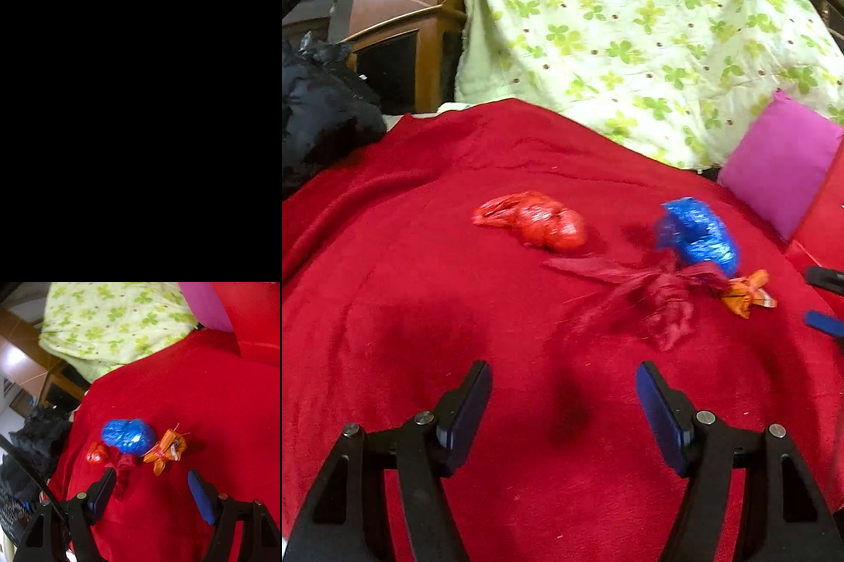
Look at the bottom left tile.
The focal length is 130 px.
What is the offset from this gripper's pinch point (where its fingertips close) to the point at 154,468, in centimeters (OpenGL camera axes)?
(1.0, -2.5, -7.3)

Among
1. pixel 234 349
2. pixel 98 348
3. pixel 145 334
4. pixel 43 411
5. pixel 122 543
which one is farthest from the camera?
pixel 43 411

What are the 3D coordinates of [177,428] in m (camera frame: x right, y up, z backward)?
(0.063, -0.011, -0.222)

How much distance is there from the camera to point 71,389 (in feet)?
3.022

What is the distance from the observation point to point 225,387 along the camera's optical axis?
0.186 metres

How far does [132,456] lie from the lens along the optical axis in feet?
0.712

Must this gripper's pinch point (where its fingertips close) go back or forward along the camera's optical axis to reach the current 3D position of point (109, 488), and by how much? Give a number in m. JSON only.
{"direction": "back", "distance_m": 0.033}

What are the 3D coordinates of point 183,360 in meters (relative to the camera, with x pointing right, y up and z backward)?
(0.119, 0.179, -0.335)

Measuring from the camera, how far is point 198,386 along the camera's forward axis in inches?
9.32

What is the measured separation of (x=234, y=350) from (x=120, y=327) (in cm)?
71.1

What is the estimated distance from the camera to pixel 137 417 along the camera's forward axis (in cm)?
33.4

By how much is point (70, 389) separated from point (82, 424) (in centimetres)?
48.7

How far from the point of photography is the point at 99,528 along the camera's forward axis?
8.77 inches

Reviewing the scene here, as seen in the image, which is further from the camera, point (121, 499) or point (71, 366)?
point (71, 366)

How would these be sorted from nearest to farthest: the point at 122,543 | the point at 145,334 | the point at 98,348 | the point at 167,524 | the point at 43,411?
the point at 167,524 < the point at 122,543 < the point at 145,334 < the point at 98,348 < the point at 43,411

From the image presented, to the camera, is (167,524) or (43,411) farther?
(43,411)

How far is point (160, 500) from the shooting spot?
0.551ft

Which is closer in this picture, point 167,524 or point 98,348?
point 167,524

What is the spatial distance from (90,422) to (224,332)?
64.9cm

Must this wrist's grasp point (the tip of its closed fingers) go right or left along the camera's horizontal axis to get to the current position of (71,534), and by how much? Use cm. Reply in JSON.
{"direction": "left", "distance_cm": 4.8}

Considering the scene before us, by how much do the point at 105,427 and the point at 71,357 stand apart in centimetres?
94.2

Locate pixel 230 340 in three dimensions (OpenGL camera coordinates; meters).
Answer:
(0.229, 0.227, -0.238)

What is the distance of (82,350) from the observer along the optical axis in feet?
2.424

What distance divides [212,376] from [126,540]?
34.9 centimetres

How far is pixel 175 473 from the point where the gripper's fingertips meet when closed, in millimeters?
70

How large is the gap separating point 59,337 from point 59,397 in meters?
0.511

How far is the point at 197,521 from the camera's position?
0.375 feet
